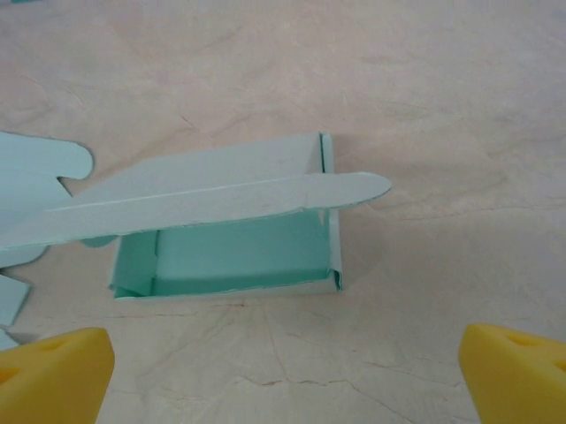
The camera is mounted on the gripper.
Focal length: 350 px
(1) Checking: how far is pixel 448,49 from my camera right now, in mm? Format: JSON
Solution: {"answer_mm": 303}
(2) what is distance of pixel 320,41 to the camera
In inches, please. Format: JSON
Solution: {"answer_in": 13.8}
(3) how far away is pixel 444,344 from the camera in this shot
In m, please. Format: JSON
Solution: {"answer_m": 0.201}
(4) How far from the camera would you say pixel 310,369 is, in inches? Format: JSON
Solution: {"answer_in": 8.4}
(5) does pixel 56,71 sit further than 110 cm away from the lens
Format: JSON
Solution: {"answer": false}
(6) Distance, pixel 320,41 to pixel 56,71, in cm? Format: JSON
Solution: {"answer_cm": 34.9}
